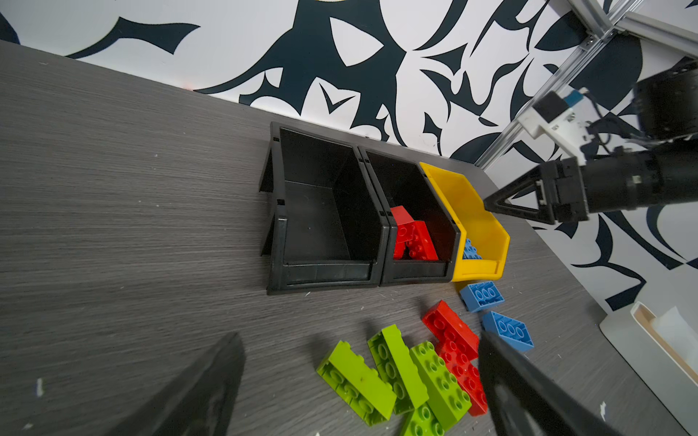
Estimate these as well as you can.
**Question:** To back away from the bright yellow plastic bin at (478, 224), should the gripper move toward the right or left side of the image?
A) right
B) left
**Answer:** B

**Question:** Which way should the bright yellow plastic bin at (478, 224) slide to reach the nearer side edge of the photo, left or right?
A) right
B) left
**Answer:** A

